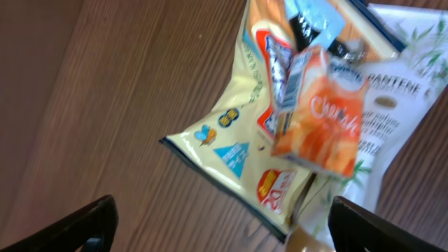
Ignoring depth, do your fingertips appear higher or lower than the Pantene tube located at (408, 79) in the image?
Lower.
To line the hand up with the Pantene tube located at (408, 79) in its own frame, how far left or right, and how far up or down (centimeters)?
12.3 cm to the right; 3.7 cm up.
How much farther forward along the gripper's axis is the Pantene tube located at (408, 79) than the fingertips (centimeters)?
Around 7.7 cm.
